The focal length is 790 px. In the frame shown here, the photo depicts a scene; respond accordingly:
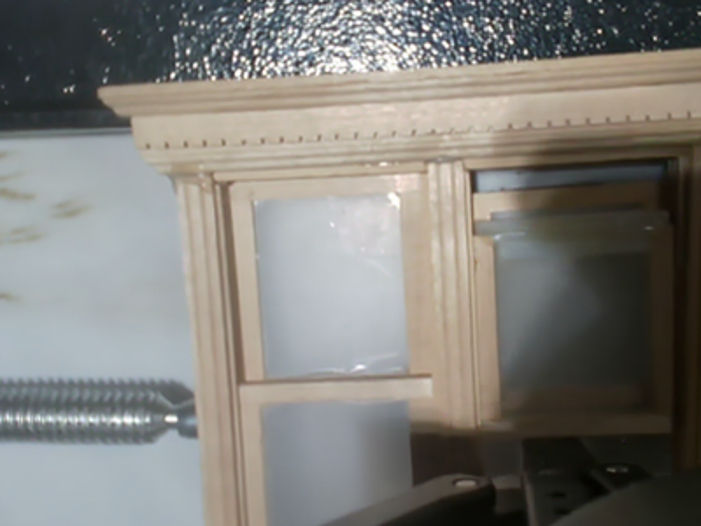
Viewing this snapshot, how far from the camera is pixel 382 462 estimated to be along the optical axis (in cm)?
21.9

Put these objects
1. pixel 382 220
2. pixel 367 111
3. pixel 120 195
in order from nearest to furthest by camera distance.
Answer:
pixel 367 111
pixel 382 220
pixel 120 195

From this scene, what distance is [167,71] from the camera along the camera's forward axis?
21.4cm

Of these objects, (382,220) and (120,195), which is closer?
(382,220)

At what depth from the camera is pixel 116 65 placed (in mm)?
216

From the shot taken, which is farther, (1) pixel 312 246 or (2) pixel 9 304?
(2) pixel 9 304

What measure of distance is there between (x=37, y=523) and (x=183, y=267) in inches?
3.74

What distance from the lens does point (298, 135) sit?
0.195 metres

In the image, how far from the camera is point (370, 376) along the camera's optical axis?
217 mm

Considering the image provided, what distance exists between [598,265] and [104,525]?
16.9 centimetres

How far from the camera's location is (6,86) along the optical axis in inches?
8.72

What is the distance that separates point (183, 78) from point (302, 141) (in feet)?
0.135

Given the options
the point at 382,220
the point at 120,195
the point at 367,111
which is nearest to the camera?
the point at 367,111

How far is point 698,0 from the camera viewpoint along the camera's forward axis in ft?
0.636

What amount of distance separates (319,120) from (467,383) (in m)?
0.078

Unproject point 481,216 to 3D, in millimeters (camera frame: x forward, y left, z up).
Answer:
(201, -33, 12)

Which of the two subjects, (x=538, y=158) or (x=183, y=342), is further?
(x=183, y=342)

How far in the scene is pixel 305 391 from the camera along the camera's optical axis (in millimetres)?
215

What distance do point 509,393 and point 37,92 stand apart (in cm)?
14.9

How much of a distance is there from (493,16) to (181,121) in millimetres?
83

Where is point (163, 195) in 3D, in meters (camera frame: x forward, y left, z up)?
(0.231, 0.053, 0.019)

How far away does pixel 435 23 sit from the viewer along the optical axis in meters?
0.204

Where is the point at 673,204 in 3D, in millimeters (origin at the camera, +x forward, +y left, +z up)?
(193, -81, 15)
